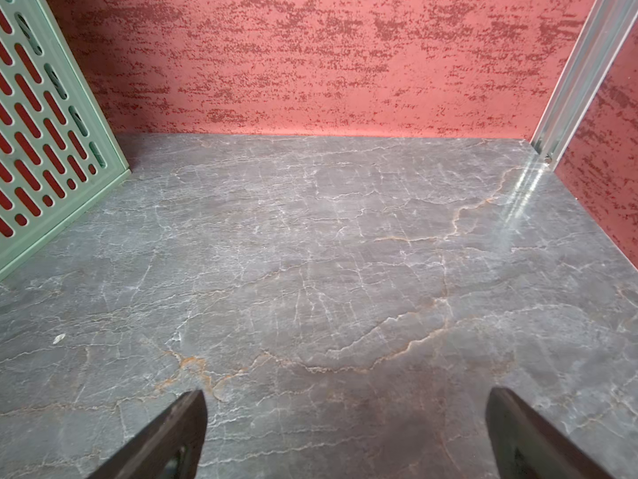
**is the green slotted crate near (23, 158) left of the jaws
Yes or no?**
Yes

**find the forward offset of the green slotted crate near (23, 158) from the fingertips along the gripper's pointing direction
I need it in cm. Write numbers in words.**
Eighteen centimetres

